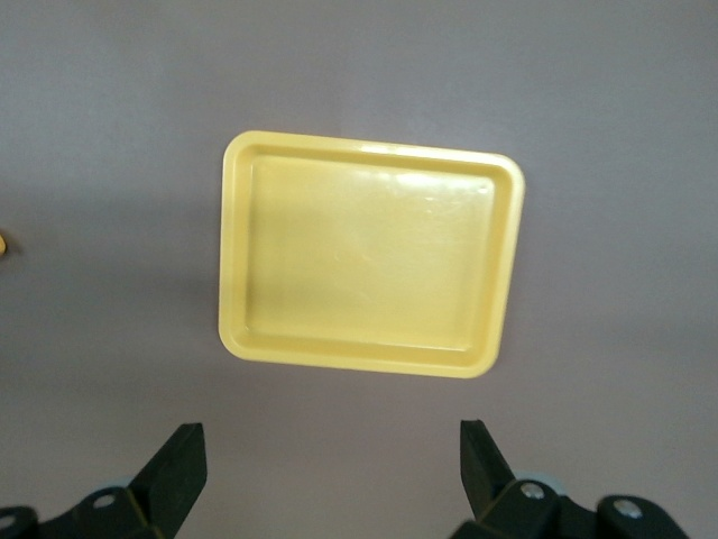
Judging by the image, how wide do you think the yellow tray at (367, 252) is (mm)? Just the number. 338
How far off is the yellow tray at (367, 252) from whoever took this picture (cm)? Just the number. 52
